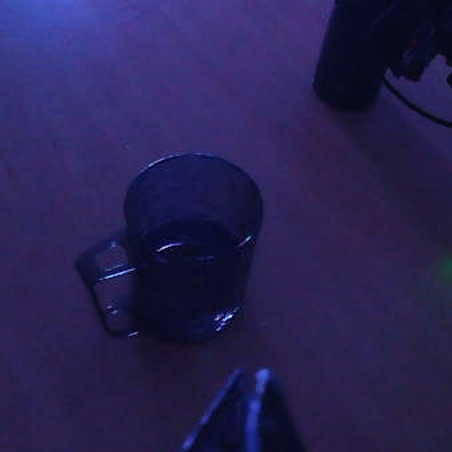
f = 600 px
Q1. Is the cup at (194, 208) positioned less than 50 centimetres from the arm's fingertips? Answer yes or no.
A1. Yes

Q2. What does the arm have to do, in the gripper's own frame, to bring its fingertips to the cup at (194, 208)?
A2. 6.6 centimetres to the left, 13.6 centimetres down, 24.8 centimetres forward

